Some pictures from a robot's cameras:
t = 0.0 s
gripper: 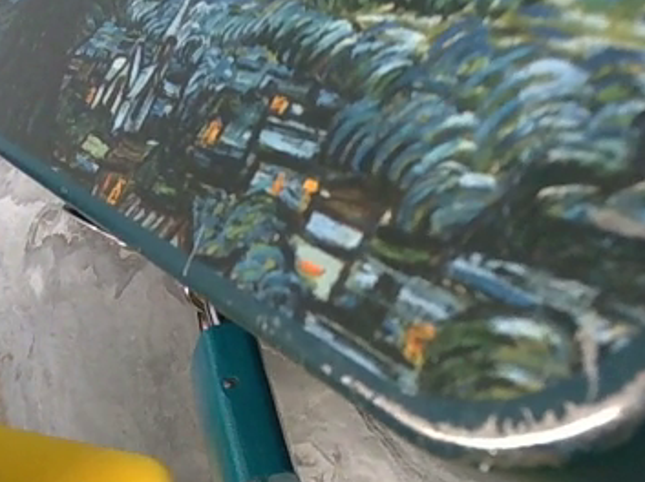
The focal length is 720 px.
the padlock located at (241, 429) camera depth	8.8 cm
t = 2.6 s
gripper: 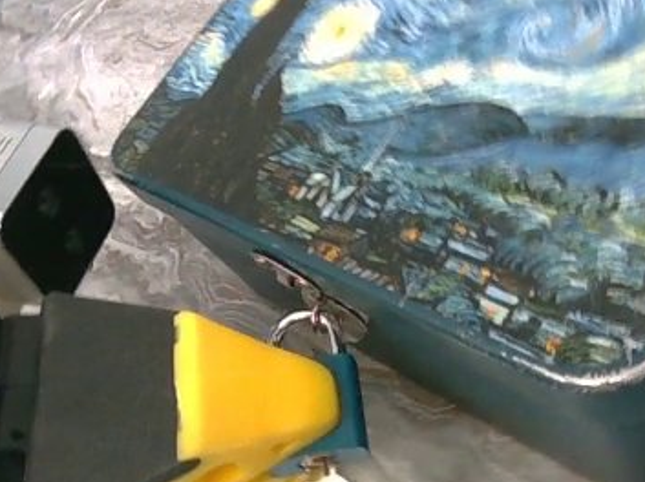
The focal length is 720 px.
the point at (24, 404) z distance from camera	14.5 cm
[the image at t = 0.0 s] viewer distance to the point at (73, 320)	24.4 cm
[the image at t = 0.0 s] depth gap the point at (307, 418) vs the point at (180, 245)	7.7 cm
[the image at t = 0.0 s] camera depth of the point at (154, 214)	7.9 cm
